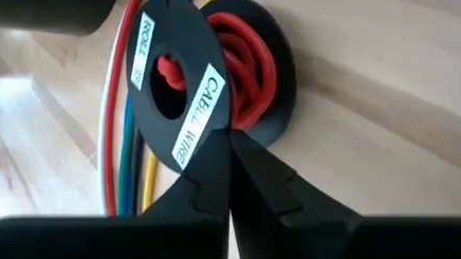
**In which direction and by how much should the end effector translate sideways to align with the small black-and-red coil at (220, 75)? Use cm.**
0.4 centimetres left

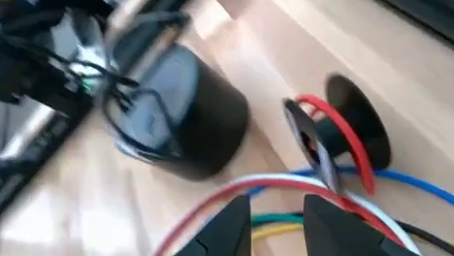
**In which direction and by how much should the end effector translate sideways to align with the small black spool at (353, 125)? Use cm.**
5.7 centimetres right

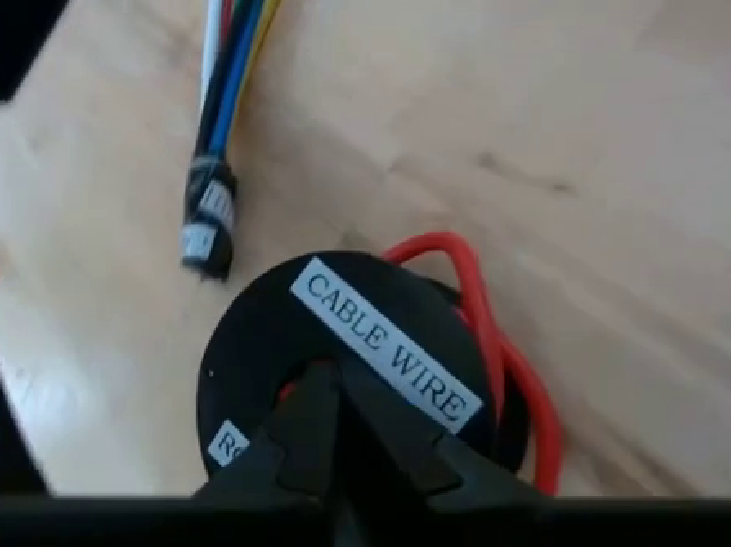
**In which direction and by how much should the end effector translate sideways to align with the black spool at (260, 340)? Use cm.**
1.6 centimetres left

